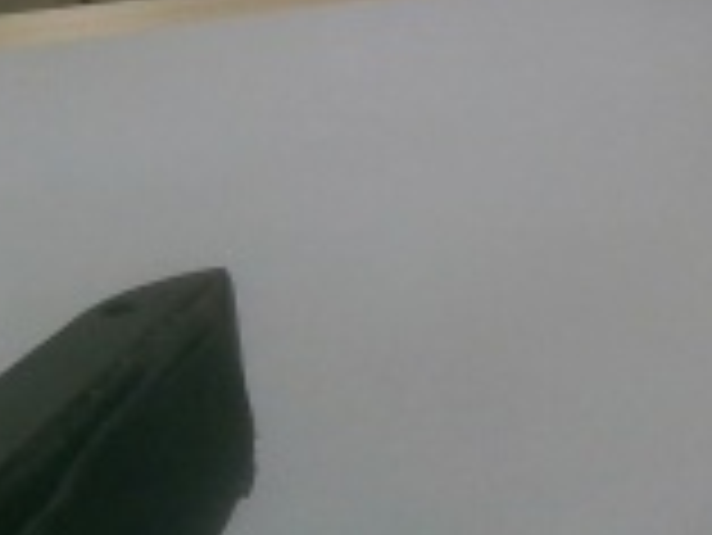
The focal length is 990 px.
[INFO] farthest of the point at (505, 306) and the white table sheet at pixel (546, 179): the white table sheet at pixel (546, 179)
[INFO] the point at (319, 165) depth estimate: 33.1cm
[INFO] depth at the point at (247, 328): 25.9cm
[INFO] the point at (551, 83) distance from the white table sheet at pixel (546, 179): 7.9cm
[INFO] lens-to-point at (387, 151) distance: 33.8cm
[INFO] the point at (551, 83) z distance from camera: 38.4cm
